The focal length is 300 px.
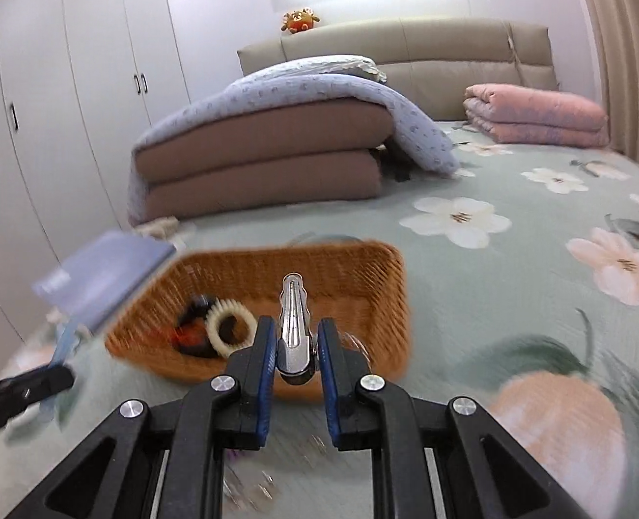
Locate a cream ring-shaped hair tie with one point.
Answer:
[228,325]

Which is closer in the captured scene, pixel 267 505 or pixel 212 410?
pixel 212 410

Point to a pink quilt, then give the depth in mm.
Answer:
(539, 116), 825 mm

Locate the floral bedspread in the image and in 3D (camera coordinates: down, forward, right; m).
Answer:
(519, 290), at (0.039, 0.302, 0.239)

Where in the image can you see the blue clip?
(65,345)

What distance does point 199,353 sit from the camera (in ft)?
0.863

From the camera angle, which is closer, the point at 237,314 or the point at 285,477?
the point at 285,477

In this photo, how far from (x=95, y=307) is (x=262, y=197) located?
41.8 centimetres

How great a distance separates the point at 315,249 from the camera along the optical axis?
0.342m

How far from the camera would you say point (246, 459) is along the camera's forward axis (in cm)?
19.6

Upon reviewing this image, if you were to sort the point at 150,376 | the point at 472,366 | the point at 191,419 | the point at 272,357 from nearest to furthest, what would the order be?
the point at 191,419, the point at 272,357, the point at 472,366, the point at 150,376

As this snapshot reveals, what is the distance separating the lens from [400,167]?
79.1 centimetres

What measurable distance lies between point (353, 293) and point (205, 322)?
0.165m

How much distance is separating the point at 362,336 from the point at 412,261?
0.160m

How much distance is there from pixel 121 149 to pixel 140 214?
861 mm

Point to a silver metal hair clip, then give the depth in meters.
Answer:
[294,330], 0.119 meters

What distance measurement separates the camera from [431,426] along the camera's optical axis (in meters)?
0.067

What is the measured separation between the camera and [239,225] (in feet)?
2.013

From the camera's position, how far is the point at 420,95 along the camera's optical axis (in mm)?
1360

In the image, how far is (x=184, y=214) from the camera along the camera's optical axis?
69.9cm

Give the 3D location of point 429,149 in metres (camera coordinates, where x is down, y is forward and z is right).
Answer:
(-0.240, 0.604, 0.246)

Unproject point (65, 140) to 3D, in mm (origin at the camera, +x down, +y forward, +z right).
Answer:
(-530, 911, -1125)
